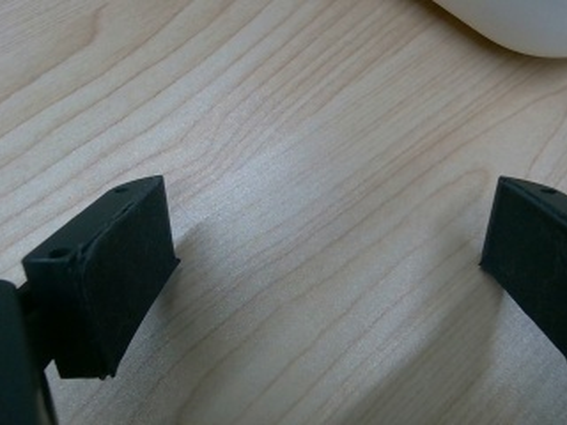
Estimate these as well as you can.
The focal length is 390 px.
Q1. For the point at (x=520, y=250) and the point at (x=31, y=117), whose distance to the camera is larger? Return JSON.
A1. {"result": "point at (x=31, y=117)"}

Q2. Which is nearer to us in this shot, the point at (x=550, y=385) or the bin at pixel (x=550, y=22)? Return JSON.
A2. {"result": "point at (x=550, y=385)"}

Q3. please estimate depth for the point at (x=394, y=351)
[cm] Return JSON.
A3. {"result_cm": 9.5}

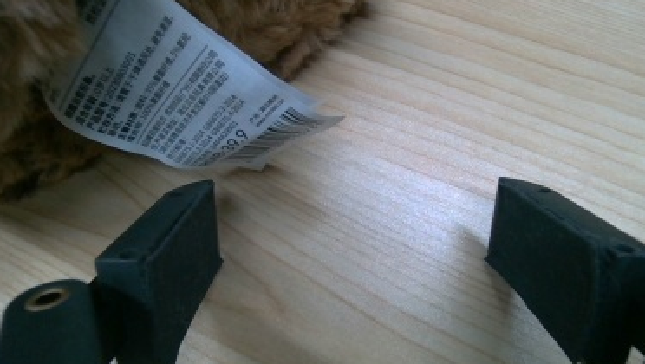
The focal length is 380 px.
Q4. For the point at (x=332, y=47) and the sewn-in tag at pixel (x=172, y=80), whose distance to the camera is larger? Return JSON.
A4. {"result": "point at (x=332, y=47)"}

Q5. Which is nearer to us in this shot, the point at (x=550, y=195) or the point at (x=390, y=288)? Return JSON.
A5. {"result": "point at (x=550, y=195)"}

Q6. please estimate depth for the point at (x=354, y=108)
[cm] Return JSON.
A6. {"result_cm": 12.9}

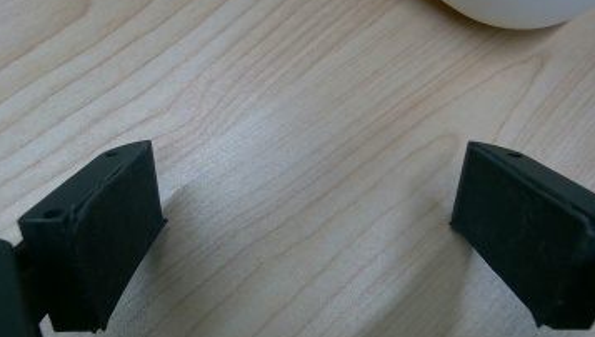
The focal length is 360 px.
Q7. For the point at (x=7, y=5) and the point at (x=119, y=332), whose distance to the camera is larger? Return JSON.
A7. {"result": "point at (x=7, y=5)"}

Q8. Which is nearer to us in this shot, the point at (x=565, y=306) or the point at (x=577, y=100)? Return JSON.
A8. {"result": "point at (x=565, y=306)"}

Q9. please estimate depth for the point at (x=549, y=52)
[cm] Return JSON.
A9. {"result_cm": 13.5}

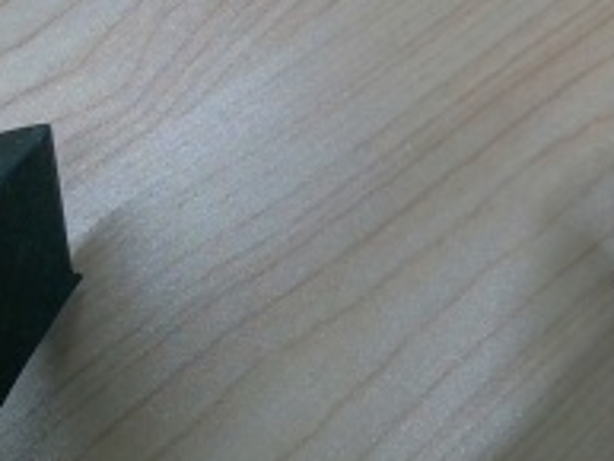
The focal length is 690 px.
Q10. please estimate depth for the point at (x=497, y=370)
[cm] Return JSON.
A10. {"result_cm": 10.2}

